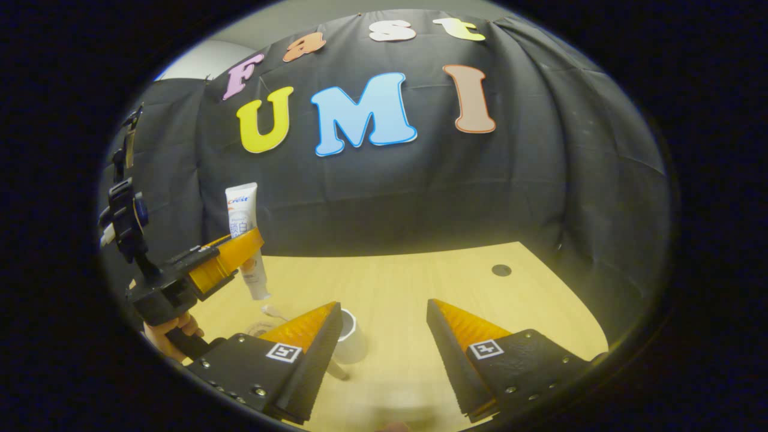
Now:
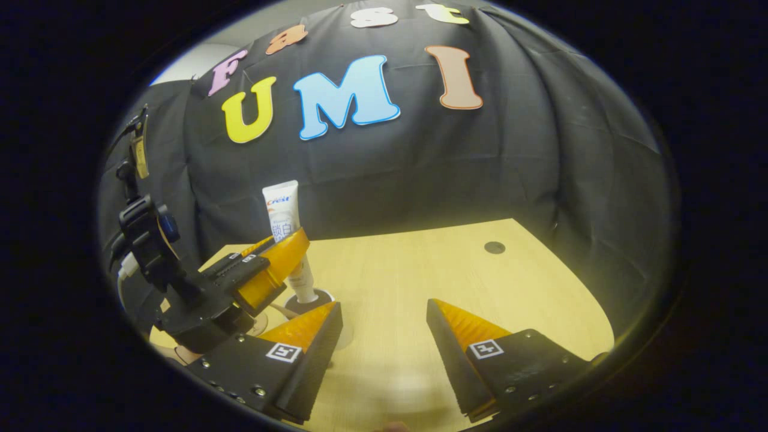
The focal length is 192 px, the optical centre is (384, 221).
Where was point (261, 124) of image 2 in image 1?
[276, 135]
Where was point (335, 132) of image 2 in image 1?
[352, 151]
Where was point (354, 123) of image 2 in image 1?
[371, 143]
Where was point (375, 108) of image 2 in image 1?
[393, 129]
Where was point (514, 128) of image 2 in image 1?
[525, 152]
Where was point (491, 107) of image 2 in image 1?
[504, 130]
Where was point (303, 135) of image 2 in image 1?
[319, 151]
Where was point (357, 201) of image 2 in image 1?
[369, 221]
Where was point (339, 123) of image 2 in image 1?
[356, 142]
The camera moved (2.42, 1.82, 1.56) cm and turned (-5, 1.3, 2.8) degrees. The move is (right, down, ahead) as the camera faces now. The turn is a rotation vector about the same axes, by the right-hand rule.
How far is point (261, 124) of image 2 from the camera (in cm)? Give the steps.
Match in image 1: (276, 135)
Lens distortion: too large to triangulate
Depth by eye ≈ 54.9 cm
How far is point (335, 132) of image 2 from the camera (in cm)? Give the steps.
Match in image 1: (352, 151)
Lens distortion: too large to triangulate
Depth by eye ≈ 55.1 cm
